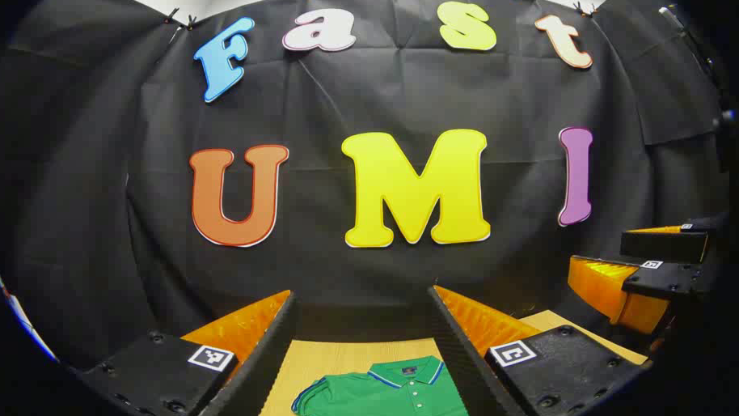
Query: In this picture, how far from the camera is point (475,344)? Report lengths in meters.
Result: 0.09 metres.
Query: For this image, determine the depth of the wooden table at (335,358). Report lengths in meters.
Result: 0.56 metres.
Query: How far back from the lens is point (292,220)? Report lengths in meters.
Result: 0.61 metres.
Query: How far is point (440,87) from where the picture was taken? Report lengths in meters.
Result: 0.60 metres.
